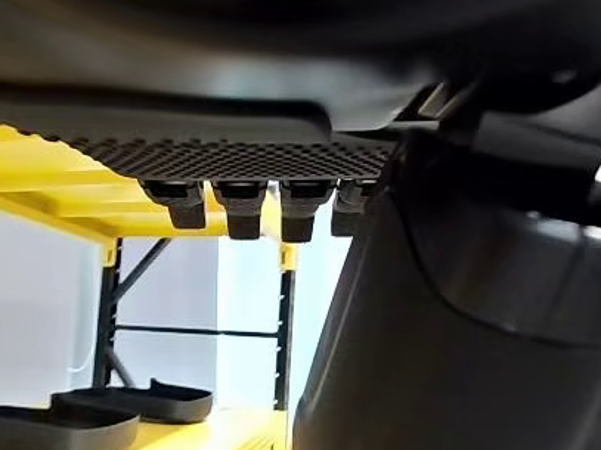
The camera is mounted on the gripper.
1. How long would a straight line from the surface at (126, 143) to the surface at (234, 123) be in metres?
distance from the surface at (126, 143) to the surface at (234, 123) is roughly 0.023 m
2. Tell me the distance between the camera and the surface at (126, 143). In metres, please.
The estimated depth of the surface at (126, 143) from the camera is 0.076 m.
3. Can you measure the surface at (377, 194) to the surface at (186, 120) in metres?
The surface at (377, 194) and the surface at (186, 120) sit about 0.029 m from each other.
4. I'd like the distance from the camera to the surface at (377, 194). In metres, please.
From where the picture was taken, the surface at (377, 194) is about 0.067 m away.
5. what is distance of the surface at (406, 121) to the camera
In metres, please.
By my estimate, the surface at (406, 121) is 0.068 m from the camera.
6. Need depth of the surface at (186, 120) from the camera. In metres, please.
The z-distance from the camera to the surface at (186, 120) is 0.065 m.
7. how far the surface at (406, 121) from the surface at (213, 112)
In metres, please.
The segment joining the surface at (406, 121) and the surface at (213, 112) has a length of 0.028 m.
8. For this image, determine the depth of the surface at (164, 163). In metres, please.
Looking through the camera, the surface at (164, 163) is about 0.092 m away.
